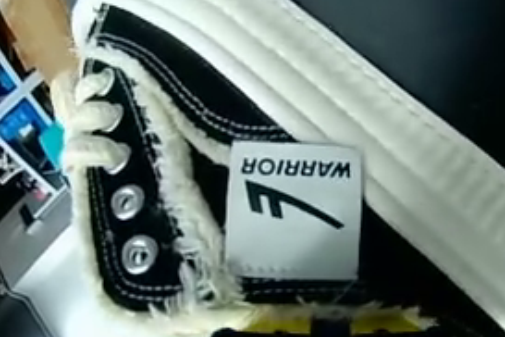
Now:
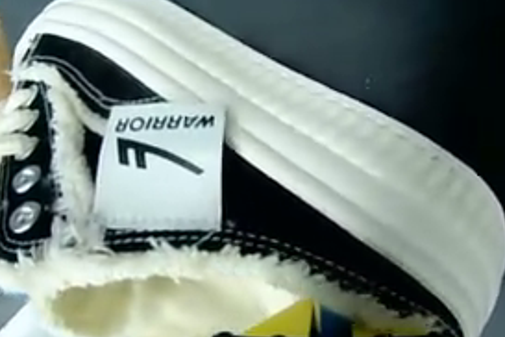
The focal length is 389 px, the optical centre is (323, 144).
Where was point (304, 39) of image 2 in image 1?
[441, 74]
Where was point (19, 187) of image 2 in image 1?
[121, 212]
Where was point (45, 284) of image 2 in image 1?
[179, 332]
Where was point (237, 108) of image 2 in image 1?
[364, 148]
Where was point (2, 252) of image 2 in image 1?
[123, 299]
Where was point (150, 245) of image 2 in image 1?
[293, 299]
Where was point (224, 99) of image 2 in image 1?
[349, 135]
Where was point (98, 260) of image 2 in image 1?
[238, 313]
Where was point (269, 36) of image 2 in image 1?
[399, 59]
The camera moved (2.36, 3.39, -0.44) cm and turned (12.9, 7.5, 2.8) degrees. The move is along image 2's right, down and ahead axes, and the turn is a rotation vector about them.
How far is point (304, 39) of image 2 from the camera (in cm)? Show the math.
Same point in image 1: (441, 74)
Lens distortion: small
Corrected for the turn = (441, 74) rotated by (-12.9, -7.5, -2.8) degrees = (384, 159)
Parallax in y = 159 - 39 = 120 px
Pixels from centre = 159 - 144 = 15 px
Depth = (focal length × move down - pixels from centre × move ahead) / parallax = (389 × 3.39 - 15 × (-0.44)) / 120 = (1318.71 - (-6.6)) / 120 = 1325.31 / 120 = 11.0 cm
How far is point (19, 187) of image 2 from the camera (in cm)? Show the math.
Same point in image 1: (121, 212)
Lens distortion: too large to triangulate
Depth by eye ≈ 9.1 cm
